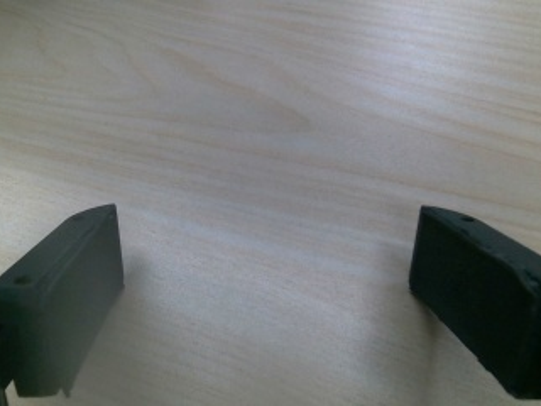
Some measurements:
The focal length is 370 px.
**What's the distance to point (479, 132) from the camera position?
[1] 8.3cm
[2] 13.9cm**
[2] 13.9cm

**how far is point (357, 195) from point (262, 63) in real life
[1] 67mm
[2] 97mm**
[1] 67mm

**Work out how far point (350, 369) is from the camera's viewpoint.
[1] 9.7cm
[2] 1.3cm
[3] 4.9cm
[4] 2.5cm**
[1] 9.7cm

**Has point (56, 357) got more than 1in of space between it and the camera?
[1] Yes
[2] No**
[1] Yes

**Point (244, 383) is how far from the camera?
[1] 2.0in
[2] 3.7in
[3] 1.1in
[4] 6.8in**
[2] 3.7in

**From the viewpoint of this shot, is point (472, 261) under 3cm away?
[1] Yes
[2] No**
[2] No

